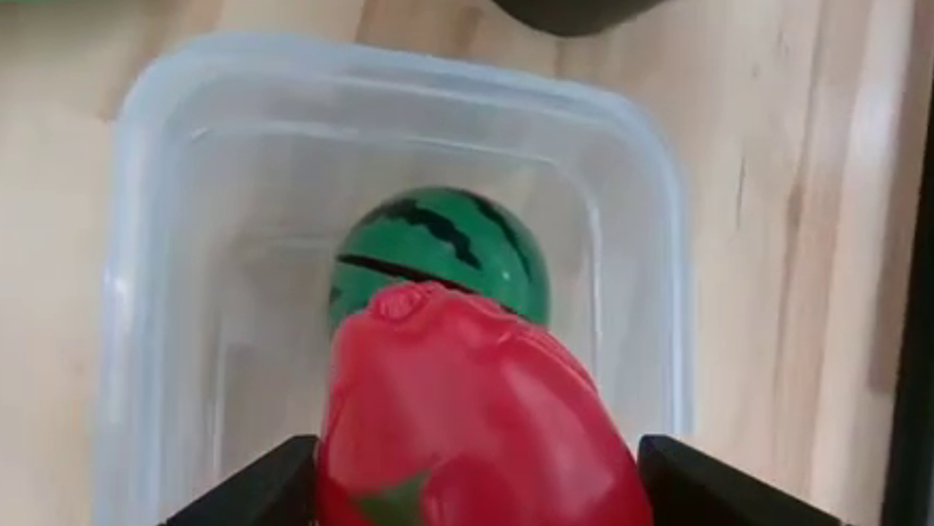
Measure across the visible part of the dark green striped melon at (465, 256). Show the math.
Physical size ≈ 5.3 cm
Opposite edges: (337, 259), (542, 255)
Size in the image = sqrt((542 - 337)^2 + (259 - 255)^2) = 205 px
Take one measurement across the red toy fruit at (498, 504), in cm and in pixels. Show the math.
Physical size ≈ 4.3 cm
Opposite edges: (319, 504), (648, 504)
Size in the image = 648 - 319 = 329 px
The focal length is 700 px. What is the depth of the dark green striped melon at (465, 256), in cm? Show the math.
Distance from the camera = focal length * physical size / size in the image = 700 * 5.3 / 205 = 18.1 cm
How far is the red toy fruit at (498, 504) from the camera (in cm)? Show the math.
Distance from the camera = focal length * physical size / size in the image = 700 * 4.3 / 329 = 9.1 cm
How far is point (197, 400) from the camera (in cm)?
20.6
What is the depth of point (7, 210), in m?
0.19
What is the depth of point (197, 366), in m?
0.21
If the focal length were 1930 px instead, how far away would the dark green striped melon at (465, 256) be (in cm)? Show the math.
Distance from the camera = focal length * physical size / size in the image = 1930 * 5.3 / 205 = 49.9 cm
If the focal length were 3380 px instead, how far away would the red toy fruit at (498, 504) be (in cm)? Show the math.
Distance from the camera = focal length * physical size / size in the image = 3380 * 4.3 / 329 = 44.2 cm
